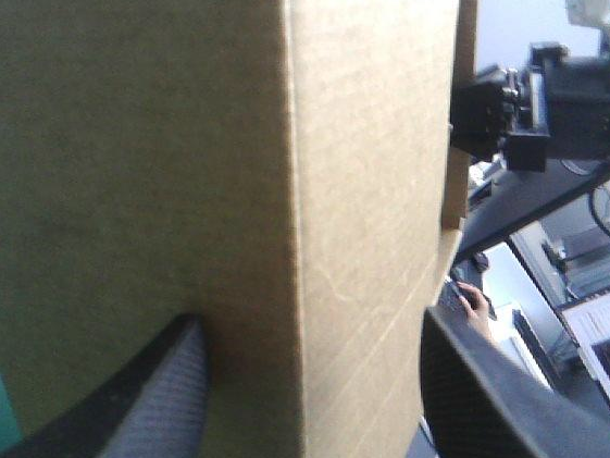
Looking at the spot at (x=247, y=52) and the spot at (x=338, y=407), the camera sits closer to the spot at (x=247, y=52).
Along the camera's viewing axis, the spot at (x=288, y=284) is 108mm out.
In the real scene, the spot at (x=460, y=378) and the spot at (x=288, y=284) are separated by 36mm, point to point.
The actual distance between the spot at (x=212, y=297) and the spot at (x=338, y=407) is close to 54mm.
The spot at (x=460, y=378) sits 93mm from the camera.
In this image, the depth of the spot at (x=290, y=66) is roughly 92mm.
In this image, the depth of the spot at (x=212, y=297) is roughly 117mm.
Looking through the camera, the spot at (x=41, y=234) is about 132mm away.
